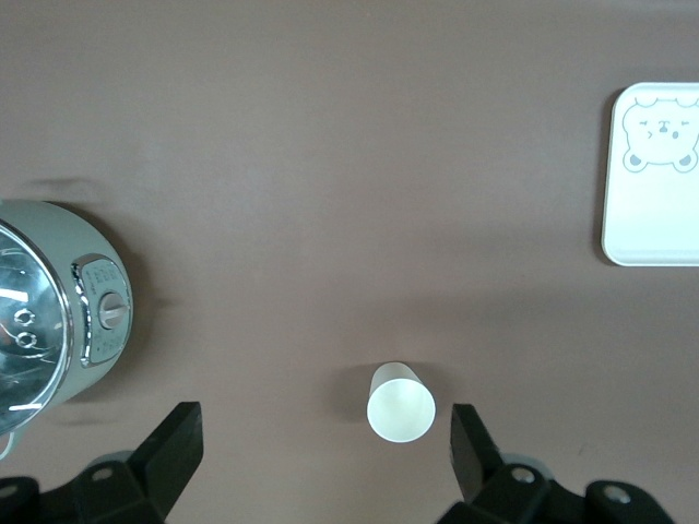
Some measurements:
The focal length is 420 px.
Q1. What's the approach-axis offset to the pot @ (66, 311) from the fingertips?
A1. 25.1 cm in the pointing direction.

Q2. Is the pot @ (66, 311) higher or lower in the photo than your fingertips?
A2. In the photo, the pot @ (66, 311) appears higher than the fingertips.

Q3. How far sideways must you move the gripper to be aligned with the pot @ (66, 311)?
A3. 27.4 cm left, approximately.

